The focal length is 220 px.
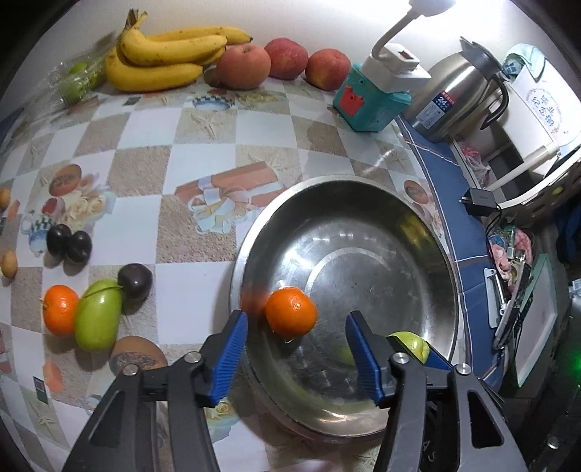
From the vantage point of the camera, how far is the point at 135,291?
0.124 metres

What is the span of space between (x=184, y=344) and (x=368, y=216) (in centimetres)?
20.6

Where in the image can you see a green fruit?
(98, 316)

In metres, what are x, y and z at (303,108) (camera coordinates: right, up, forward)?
(0.012, 0.202, 0.257)

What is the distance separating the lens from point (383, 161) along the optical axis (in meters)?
0.275

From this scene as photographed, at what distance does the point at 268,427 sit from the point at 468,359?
297mm

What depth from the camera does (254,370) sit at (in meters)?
0.122

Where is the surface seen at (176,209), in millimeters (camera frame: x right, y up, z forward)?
(-99, 39, 167)

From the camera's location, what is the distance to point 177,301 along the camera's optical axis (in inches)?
5.83

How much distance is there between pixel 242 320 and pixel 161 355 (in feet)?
0.284

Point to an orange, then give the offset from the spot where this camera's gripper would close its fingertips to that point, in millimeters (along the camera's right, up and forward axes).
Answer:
(291,311), offset (-2, -2, 14)

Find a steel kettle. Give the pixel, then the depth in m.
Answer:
[454, 102], 0.273 m

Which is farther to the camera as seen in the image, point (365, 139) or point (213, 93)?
point (365, 139)

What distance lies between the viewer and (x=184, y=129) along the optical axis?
18.9 centimetres

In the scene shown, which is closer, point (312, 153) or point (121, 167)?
point (121, 167)

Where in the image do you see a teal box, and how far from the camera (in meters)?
[370, 102], 0.227 meters

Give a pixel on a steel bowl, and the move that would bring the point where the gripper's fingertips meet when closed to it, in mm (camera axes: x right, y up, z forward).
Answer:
(363, 180), offset (68, 108, 70)

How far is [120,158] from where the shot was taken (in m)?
0.157

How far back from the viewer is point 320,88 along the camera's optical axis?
11.45 inches

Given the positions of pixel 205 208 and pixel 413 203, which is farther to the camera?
pixel 413 203

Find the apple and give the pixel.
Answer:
(409, 345)

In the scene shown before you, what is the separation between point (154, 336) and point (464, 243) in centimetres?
43.3

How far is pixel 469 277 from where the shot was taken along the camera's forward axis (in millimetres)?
277
